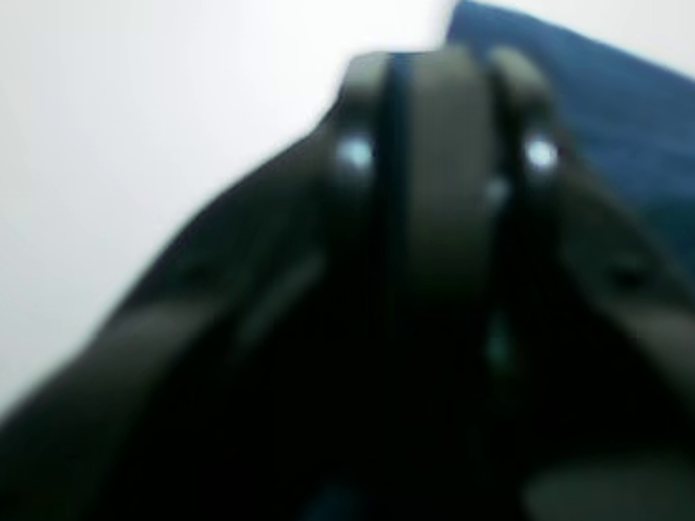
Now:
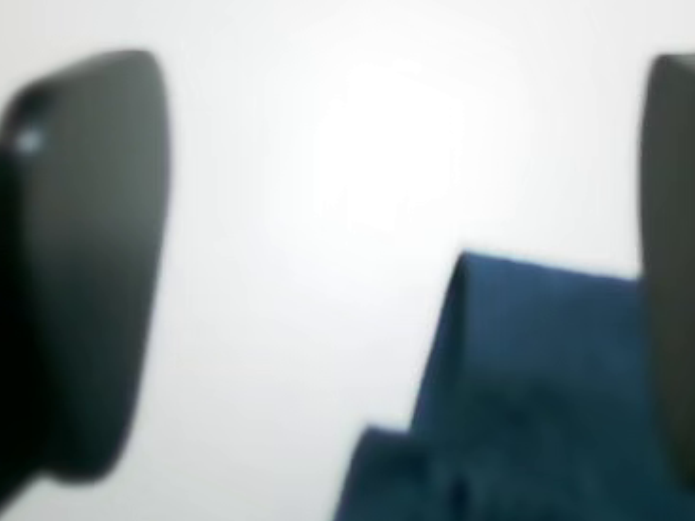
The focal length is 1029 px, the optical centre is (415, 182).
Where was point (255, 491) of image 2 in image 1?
hidden
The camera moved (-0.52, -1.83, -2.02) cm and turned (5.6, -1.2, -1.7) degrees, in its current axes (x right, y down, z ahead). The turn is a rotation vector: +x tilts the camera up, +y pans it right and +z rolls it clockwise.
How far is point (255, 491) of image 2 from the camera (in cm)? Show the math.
Match in image 1: hidden, so can't triangulate
Depth by eye ≈ 21.9 cm
